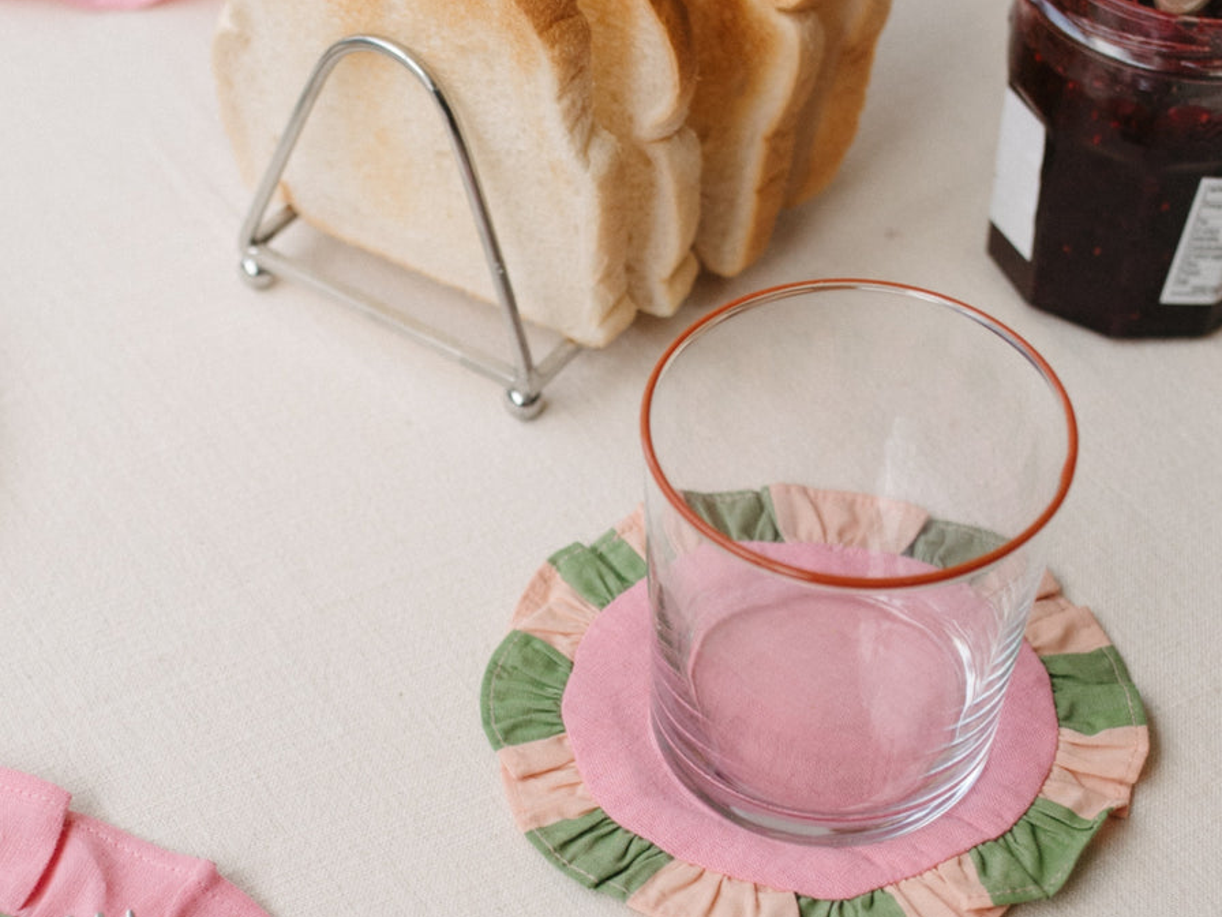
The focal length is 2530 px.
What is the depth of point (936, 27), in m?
0.60
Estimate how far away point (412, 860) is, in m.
0.44
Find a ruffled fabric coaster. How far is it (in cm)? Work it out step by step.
Pixel: (769, 879)
Opposite edges: (482, 715), (1127, 804)
Size in the image = sqrt((1127 - 482)**2 + (804 - 715)**2) = 651 px
True size ~ 11.4 cm
Depth = focal length * true size / size in the image = 2530 * 11.4 / 651 = 44.3 cm
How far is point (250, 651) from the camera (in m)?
0.47
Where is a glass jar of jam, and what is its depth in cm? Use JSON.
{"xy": [1159, 89], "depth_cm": 48.4}
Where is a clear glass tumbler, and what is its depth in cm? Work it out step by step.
Pixel: (843, 549)
Opposite edges: (801, 837), (884, 281)
Size in the image = sqrt((884 - 801)**2 + (837 - 281)**2) = 562 px
True size ~ 10.0 cm
Depth = focal length * true size / size in the image = 2530 * 10.0 / 562 = 45.0 cm
